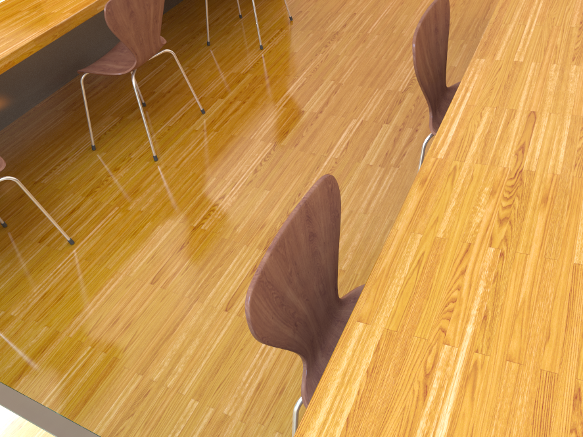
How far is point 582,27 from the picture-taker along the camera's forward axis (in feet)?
5.55

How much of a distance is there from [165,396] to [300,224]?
32.2 inches

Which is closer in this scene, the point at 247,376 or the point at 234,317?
the point at 247,376

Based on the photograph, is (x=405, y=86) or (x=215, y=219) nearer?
(x=215, y=219)

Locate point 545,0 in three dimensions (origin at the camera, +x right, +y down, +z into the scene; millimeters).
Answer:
(813, -697, 1867)

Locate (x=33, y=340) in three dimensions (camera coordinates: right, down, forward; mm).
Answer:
(-828, 390, 1870)

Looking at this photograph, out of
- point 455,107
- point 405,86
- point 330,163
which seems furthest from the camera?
point 405,86

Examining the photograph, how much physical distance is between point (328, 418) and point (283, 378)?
2.61 ft

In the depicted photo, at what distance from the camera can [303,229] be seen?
1114 mm

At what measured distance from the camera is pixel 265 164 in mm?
2448

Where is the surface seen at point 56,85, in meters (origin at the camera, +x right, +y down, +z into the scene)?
(-1.32, -0.75, 3.28)

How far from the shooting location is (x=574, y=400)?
32.4 inches

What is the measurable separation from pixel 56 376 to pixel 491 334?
4.40ft

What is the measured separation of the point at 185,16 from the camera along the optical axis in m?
3.91

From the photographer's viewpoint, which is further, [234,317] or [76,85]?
[76,85]

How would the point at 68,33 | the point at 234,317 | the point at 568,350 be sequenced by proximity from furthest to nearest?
the point at 68,33 > the point at 234,317 > the point at 568,350

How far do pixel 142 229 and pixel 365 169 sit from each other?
898mm

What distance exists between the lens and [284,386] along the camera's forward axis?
63.5 inches

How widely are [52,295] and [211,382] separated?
0.73 metres

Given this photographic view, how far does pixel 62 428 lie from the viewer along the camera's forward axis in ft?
2.33

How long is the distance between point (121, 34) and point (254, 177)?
2.50 feet

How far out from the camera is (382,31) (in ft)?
10.8

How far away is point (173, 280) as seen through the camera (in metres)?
1.99
